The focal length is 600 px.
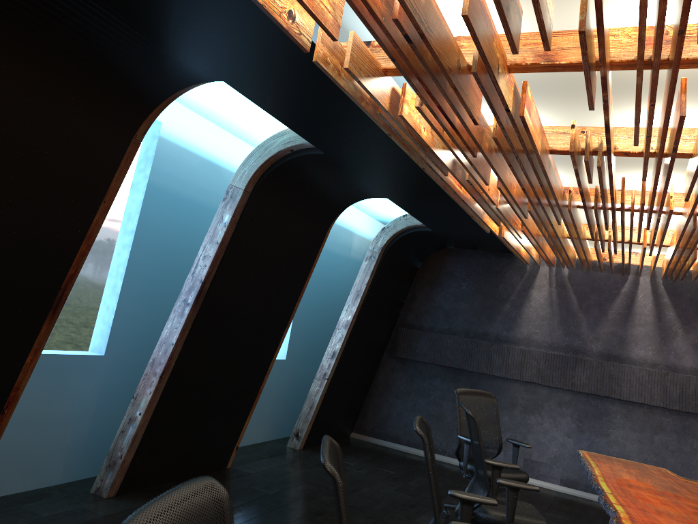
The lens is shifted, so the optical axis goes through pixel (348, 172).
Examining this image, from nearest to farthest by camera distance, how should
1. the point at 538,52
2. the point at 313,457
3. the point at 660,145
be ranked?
1. the point at 538,52
2. the point at 660,145
3. the point at 313,457

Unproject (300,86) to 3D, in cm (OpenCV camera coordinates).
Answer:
(-30, -52, 367)

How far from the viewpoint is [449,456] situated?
28.0 ft

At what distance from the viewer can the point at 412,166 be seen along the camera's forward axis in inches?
198

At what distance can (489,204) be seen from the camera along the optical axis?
5.42 metres

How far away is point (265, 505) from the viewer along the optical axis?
17.5 feet

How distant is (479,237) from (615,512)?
4284 mm

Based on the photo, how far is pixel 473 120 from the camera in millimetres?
3394

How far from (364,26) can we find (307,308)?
5716mm

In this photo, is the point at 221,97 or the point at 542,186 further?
the point at 221,97

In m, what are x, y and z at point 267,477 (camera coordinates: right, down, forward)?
(-0.85, 3.18, 6.23)

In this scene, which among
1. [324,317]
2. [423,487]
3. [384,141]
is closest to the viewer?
[384,141]

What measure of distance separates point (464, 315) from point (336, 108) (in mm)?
5959

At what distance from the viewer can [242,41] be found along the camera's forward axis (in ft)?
10.4

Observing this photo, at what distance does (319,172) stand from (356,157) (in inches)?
26.7

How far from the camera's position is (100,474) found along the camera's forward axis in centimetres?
495

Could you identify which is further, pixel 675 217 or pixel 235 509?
pixel 675 217

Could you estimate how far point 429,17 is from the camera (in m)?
2.56

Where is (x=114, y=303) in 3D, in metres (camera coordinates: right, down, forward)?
(-2.16, 1.21, 5.51)

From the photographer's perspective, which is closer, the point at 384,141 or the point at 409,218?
the point at 384,141

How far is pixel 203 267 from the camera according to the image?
513 cm

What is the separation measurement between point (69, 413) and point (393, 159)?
3.48 metres

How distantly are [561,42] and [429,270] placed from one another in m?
6.82
